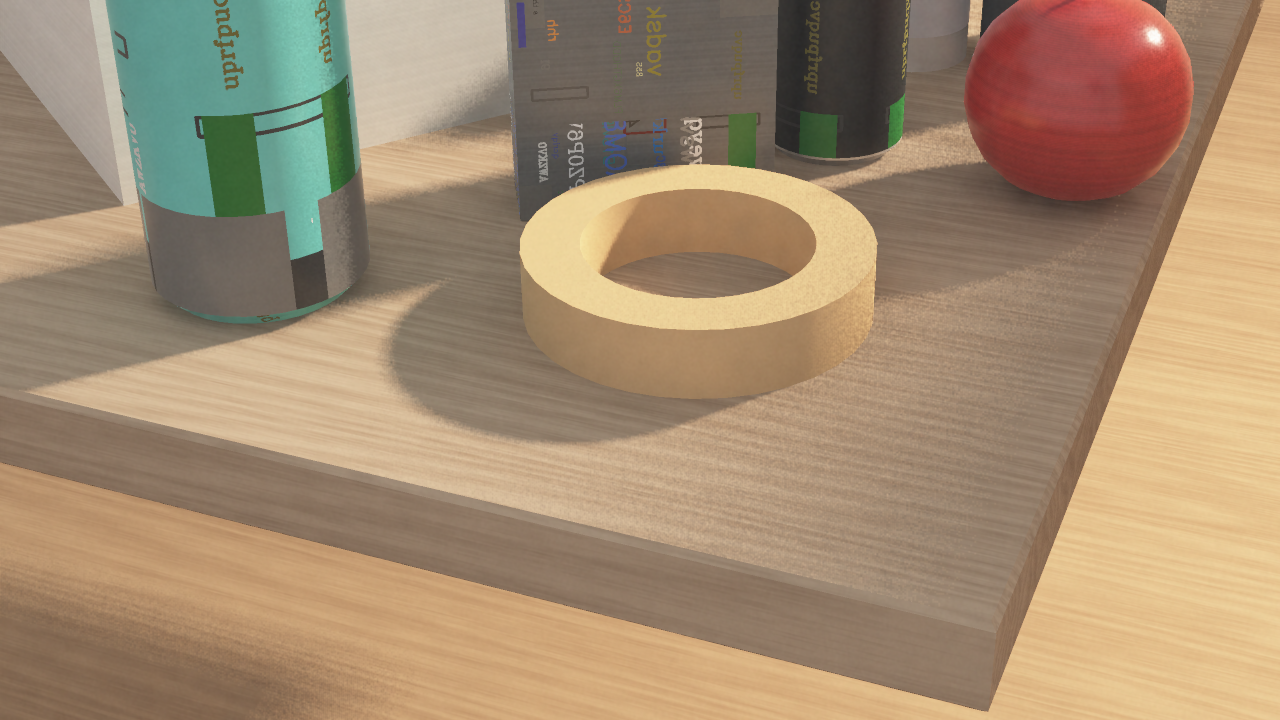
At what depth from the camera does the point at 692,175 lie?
0.658m

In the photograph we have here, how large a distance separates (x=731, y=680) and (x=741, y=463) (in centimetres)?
96.2

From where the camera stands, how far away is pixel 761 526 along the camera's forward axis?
523mm

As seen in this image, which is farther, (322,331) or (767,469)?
(322,331)

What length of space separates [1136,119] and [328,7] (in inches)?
10.65

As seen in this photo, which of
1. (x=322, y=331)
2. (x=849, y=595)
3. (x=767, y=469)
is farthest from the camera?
(x=322, y=331)

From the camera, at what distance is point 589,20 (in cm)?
64.6

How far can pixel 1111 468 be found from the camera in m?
1.726

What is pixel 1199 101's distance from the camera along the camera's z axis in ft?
2.510

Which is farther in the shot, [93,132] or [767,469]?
[93,132]

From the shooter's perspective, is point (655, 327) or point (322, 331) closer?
point (655, 327)

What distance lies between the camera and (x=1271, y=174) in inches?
88.22

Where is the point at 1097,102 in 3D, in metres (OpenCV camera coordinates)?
(0.153, -0.086, 0.643)

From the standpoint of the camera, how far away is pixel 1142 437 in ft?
5.804

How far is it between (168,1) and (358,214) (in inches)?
3.90

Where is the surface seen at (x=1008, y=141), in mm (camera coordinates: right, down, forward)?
(127, -75, 662)

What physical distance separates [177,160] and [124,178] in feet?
0.372

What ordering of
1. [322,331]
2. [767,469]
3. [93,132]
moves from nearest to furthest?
[767,469]
[322,331]
[93,132]

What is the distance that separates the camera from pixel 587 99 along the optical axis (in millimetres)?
661

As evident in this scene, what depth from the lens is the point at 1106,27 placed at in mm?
648

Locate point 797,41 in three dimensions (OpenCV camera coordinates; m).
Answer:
(0.057, -0.115, 0.695)

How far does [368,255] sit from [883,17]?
204 millimetres

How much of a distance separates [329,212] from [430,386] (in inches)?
2.72
